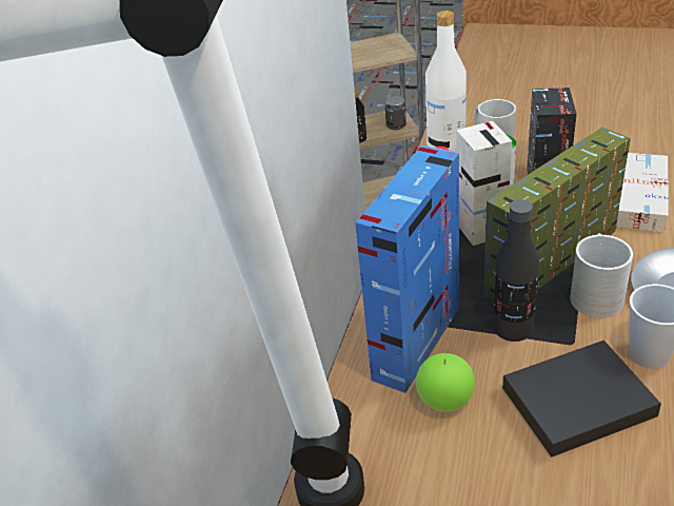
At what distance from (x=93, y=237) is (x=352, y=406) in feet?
1.454

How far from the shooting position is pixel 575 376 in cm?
108.4

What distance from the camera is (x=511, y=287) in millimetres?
1117

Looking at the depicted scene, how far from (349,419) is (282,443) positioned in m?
1.145

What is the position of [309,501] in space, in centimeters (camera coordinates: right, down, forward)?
(-3.4, 30.6, 96.7)

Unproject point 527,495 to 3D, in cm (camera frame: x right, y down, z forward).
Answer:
(23.8, 30.4, 98.1)

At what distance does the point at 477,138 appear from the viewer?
126.6 centimetres

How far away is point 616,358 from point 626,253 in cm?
17.6

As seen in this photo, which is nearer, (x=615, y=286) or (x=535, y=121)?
(x=615, y=286)

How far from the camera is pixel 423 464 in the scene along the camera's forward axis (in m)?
1.031

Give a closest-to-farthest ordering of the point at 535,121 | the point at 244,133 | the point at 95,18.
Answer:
the point at 95,18 → the point at 244,133 → the point at 535,121

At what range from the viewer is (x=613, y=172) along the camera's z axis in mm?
1254

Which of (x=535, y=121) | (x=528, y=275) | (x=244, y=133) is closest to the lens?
(x=244, y=133)

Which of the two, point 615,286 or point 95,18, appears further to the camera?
point 615,286

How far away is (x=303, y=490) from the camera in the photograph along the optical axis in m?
0.977

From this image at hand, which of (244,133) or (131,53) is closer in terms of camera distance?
(244,133)

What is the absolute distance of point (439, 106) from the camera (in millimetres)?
1481

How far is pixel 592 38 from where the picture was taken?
6.362 ft

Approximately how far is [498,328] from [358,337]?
21.5cm

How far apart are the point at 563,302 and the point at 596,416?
9.90 inches

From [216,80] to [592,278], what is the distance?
738mm

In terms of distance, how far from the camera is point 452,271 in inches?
46.08

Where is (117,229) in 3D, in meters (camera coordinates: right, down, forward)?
(-0.332, -0.036, 1.185)
